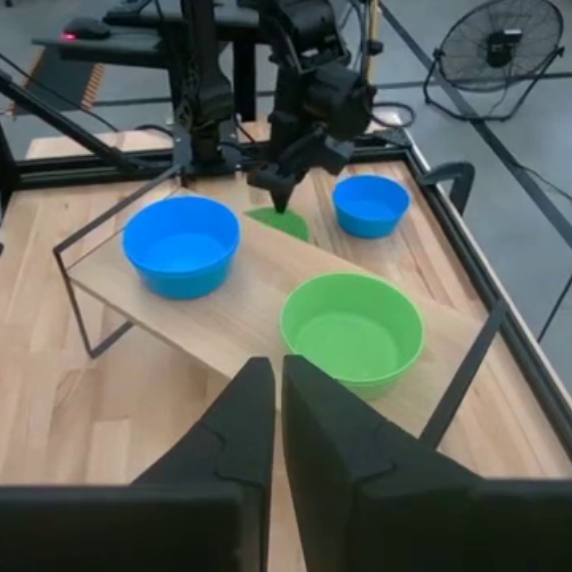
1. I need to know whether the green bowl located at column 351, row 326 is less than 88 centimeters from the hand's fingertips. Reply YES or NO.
YES
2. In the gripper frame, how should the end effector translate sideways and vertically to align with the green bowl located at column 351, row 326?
right 10.1 centimeters; down 14.3 centimeters
